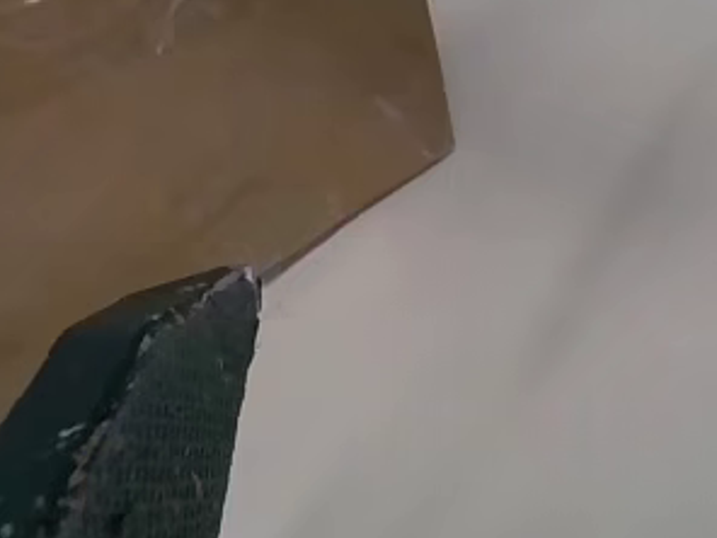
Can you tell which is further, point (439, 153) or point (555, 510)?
point (439, 153)

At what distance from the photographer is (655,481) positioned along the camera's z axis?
0.786 ft

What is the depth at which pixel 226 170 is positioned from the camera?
0.283m

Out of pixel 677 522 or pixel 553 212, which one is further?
pixel 553 212

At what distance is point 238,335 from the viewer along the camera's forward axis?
101mm

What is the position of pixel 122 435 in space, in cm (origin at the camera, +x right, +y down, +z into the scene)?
(-1.7, 1.2, 7.3)

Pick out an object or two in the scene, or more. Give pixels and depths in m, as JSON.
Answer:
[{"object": "bag", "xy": [52, 35], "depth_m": 0.242}]

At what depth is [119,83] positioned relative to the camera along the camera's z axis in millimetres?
256

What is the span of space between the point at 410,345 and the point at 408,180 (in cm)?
8.0

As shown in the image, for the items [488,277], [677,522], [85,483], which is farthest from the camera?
[488,277]

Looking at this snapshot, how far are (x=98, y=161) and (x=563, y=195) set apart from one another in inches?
6.26

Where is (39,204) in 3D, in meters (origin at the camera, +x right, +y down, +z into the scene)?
(-0.076, -0.016, 0.244)

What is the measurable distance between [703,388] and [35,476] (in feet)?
0.752

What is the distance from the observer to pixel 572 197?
332mm

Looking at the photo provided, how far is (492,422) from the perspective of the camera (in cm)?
25.7

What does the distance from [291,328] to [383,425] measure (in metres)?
0.046

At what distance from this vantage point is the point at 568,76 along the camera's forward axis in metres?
0.394

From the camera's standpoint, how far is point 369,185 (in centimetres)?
32.8
